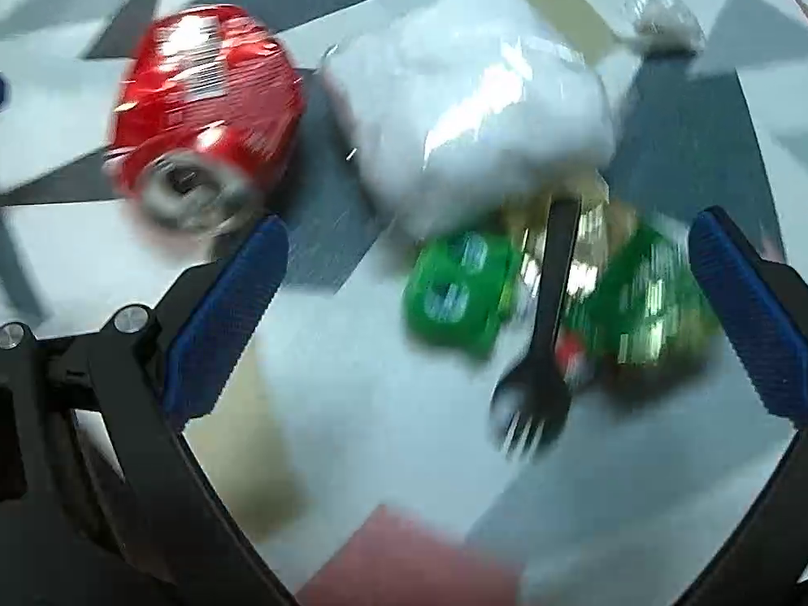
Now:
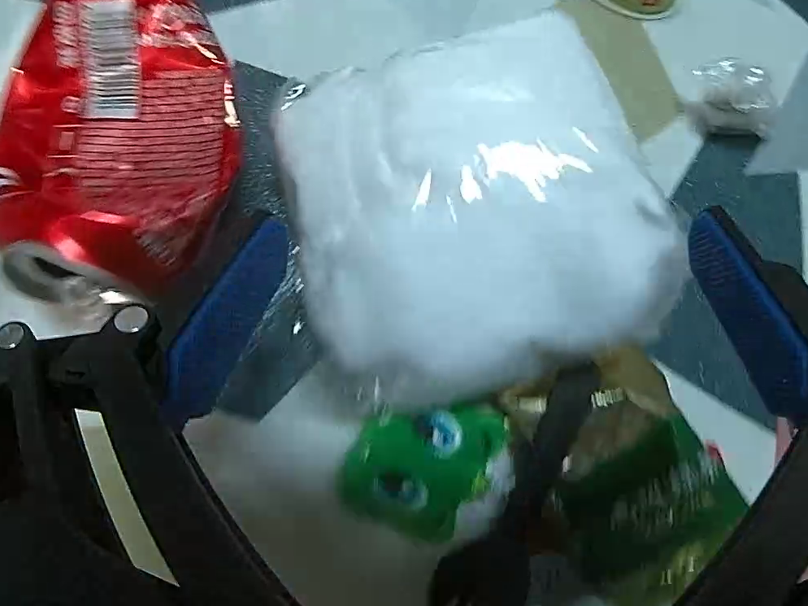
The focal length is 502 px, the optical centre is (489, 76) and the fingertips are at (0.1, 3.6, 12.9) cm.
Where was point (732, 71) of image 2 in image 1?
out of view
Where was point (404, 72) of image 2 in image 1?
[402, 22]
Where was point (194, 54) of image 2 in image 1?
[259, 47]
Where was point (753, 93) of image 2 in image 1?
[670, 14]
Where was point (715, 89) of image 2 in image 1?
[639, 18]
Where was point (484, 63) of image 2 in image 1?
[453, 7]
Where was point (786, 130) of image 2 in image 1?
[719, 43]
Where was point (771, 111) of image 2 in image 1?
[693, 27]
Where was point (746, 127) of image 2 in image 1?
[675, 43]
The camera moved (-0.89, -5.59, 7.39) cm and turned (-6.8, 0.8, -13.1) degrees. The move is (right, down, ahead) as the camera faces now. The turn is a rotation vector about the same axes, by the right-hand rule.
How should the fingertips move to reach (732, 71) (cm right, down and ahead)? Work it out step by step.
Match in image 1: out of view, so can't triangulate
Depth by eye ≈ 22.8 cm
Right of the camera ≈ 12.1 cm
Down from the camera ≈ -0.2 cm
Offset = (right, down, depth) - fingertips = (12.1, -0.2, 22.8) - (0.1, 3.6, 12.9) = (12.0, -3.8, 9.9) cm
Is that point where the fingertips would close? no
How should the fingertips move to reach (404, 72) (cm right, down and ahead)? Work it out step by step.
Match in image 1: (402, 22)
Lens distortion: small
With the camera's turn undone = (402, 22) rotated by (6.8, -0.8, 13.1) degrees = (415, -59)
Disparity in y = -59 - 72 = -131 px
Pixels from centre = -59 - 76 = -135 px
Depth = (focal length · move down - pixels from centre · move ahead) / disparity = (502 · (-5.59) - (-135) · 7.39) / (-131) = (-2806.18 - (-997.65)) / (-131) = -1808.53 / (-131) = 13.8 cm
Right of the camera = (x - centre x) · depth / focal length = (404 - 489) · 13.8 / 502 = -2.3 cm
Down from the camera = (y - centre y) · depth / focal length = (72 - 76) · 13.8 / 502 = -0.1 cm
Offset = (right, down, depth) - fingertips = (-2.3, -0.1, 13.8) - (0.1, 3.6, 12.9) = (-2.4, -3.7, 0.9) cm
Is that point where the fingertips would close? no
